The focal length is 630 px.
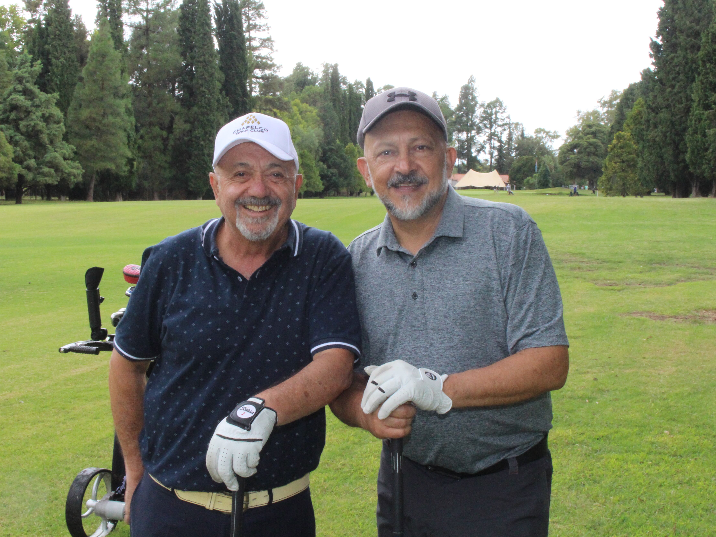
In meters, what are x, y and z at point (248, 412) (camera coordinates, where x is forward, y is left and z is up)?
(2.07, 0.36, -0.48)

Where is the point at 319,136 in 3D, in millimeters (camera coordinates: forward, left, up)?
(79300, 4872, 16657)

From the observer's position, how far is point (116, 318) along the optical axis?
3515 mm

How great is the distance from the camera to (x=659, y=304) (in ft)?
35.4

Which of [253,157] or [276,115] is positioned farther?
[276,115]

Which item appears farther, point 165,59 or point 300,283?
point 165,59

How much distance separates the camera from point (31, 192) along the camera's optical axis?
63.5m

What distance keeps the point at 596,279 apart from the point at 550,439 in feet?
30.2

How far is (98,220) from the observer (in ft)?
95.2

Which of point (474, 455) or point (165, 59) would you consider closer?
point (474, 455)

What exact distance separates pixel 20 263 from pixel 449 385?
1654 cm

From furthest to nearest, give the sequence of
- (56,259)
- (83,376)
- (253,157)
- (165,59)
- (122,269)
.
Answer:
1. (165,59)
2. (56,259)
3. (122,269)
4. (83,376)
5. (253,157)

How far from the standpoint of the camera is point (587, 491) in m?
4.33

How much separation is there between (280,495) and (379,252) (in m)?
1.04

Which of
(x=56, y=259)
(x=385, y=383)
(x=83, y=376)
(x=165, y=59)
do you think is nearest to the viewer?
(x=385, y=383)

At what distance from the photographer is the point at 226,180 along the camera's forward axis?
256 centimetres

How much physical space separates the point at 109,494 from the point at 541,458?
113 inches

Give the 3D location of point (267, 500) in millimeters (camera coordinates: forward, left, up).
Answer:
(2379, 343, -883)

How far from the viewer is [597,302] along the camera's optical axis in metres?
11.1

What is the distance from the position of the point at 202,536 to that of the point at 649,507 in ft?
10.2

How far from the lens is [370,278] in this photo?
8.47 ft

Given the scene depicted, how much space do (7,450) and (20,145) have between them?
171 feet

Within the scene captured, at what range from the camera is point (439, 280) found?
2.40m
